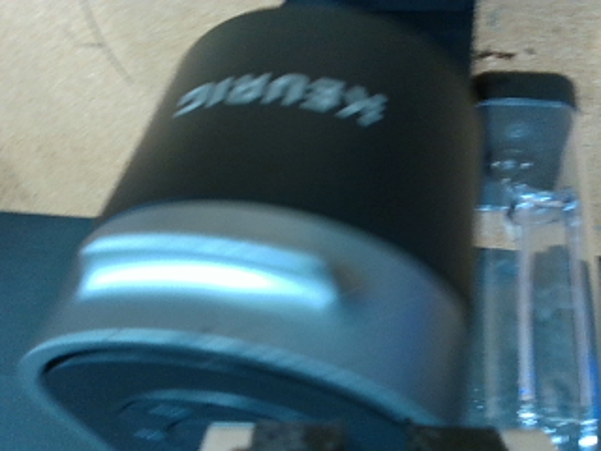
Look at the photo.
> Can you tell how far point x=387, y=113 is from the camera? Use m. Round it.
0.15 m.
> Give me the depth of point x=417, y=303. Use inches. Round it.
5 in.
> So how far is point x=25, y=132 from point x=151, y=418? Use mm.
495 mm.
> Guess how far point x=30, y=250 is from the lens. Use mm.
650 mm.
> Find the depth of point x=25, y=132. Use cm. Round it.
56 cm.
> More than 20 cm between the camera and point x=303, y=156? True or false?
False.
